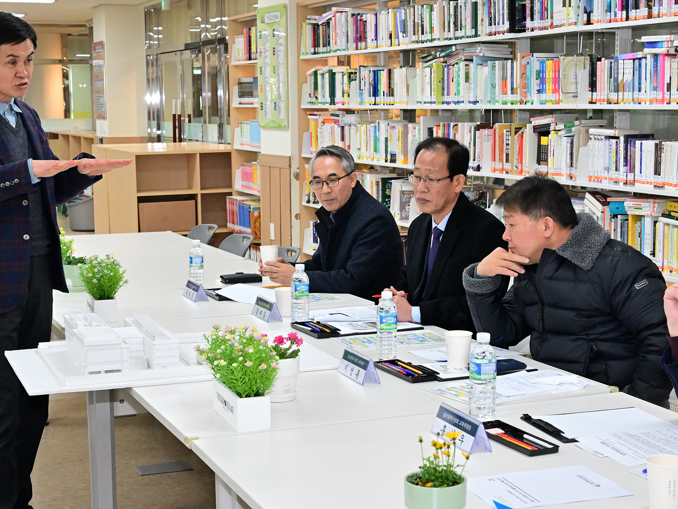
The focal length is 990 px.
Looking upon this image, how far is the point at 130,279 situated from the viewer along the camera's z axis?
16.0 feet

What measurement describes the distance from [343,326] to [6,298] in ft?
3.80

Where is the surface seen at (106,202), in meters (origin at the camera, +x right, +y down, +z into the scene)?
(-2.34, -0.52, 9.98)

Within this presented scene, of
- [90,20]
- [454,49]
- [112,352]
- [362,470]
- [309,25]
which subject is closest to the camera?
[362,470]

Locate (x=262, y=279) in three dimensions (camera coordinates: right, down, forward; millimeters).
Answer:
(-357, 114, 4626)

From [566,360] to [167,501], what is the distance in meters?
1.81

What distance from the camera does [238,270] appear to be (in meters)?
5.02

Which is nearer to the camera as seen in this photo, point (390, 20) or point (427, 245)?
point (427, 245)

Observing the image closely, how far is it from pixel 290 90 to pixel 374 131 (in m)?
1.41

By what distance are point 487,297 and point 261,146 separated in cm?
647

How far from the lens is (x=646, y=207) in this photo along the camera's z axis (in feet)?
17.0

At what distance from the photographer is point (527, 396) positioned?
8.68 ft

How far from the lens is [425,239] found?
4231 mm

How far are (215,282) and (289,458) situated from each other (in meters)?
2.55

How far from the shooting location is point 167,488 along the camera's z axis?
4.20 metres

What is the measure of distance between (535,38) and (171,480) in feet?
11.4

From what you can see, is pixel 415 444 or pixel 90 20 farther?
pixel 90 20

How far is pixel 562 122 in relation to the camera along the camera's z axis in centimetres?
568

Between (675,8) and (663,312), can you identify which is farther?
(675,8)

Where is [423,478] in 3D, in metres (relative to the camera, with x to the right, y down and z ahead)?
(0.15, 0.40, 1.76)

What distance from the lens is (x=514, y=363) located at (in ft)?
9.78

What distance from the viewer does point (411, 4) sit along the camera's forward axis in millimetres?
7490

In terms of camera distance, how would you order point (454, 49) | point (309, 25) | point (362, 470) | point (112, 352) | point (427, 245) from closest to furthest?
point (362, 470)
point (112, 352)
point (427, 245)
point (454, 49)
point (309, 25)
